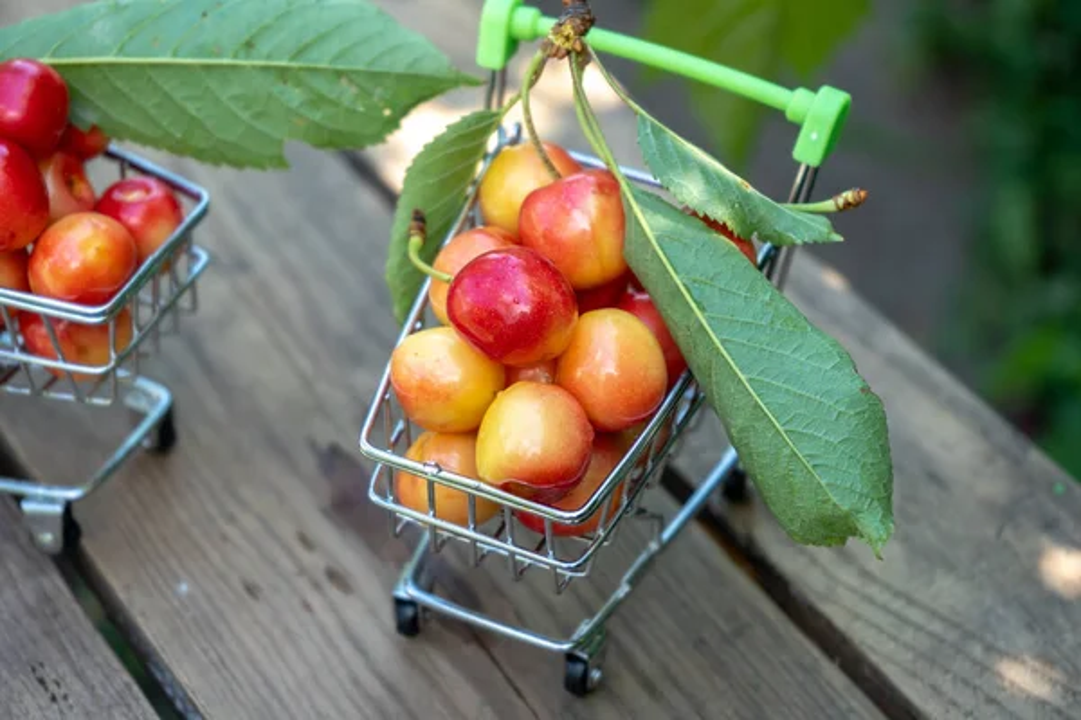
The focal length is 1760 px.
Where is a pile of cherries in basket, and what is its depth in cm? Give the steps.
Location: (535, 348)
Opposite edges: (485, 521), (572, 157)
Apparent size = √((572 − 485)² + (521 − 157)²) = 374 px
Real size ≈ 6.5 cm
Depth = focal length × real size / apparent size = 1760 × 6.5 / 374 = 30.6 cm
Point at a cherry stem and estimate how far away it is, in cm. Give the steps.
Location: (528, 110)
Opposite edges: (534, 56), (552, 179)
Apparent size = √((552 − 534)² + (179 − 56)²) = 124 px
Real size ≈ 2.3 cm
Depth = focal length × real size / apparent size = 1760 × 2.3 / 124 = 32.6 cm
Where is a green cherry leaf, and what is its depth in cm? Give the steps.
Location: (770, 380)
Opposite edges: (636, 189), (881, 546)
Apparent size = √((881 − 636)² + (546 − 189)²) = 433 px
Real size ≈ 7.3 cm
Depth = focal length × real size / apparent size = 1760 × 7.3 / 433 = 29.7 cm
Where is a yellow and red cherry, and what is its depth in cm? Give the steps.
Location: (514, 306)
Opposite edges: (453, 279), (572, 332)
Apparent size = √((572 − 453)² + (332 − 279)²) = 130 px
Real size ≈ 2.2 cm
Depth = focal length × real size / apparent size = 1760 × 2.2 / 130 = 29.8 cm
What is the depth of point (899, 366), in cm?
40.0
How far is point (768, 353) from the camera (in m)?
0.301
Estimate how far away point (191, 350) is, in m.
0.392
